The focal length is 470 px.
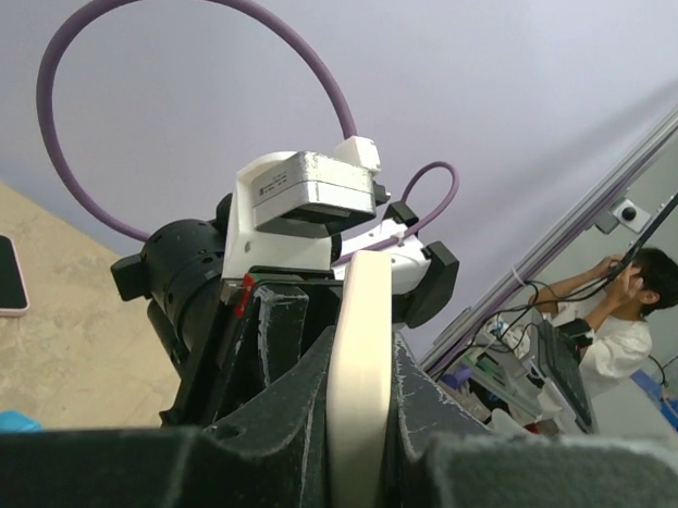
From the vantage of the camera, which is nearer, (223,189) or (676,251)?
(223,189)

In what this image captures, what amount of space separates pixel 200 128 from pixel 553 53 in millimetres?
586

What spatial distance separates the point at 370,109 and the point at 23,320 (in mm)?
578

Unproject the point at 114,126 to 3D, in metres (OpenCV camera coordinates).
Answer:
(-0.366, -0.209, 0.811)

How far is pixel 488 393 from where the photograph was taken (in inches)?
57.10

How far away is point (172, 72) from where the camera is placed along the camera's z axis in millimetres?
773

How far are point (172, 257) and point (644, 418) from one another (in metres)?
2.79

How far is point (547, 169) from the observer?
2.552 ft

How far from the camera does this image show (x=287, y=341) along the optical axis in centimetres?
20.2

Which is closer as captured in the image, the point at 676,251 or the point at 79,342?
the point at 79,342

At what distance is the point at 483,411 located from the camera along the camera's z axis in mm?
1319

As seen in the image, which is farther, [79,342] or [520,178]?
[520,178]

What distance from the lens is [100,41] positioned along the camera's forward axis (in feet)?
2.50

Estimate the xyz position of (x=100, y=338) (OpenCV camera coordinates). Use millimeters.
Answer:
(-340, 122, 708)

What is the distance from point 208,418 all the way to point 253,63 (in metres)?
0.66

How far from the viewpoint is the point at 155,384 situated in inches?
27.82

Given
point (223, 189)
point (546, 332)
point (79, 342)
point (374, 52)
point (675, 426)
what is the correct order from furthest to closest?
1. point (675, 426)
2. point (546, 332)
3. point (223, 189)
4. point (374, 52)
5. point (79, 342)

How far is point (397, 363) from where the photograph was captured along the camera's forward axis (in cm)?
10.6

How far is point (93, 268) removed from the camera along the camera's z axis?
31.75 inches

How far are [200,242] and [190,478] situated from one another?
25.5cm

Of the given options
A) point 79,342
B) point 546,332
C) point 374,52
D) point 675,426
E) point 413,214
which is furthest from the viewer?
point 675,426

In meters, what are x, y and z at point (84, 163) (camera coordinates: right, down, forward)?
(-0.427, -0.152, 0.837)

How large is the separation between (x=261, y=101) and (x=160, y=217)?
27.7 centimetres
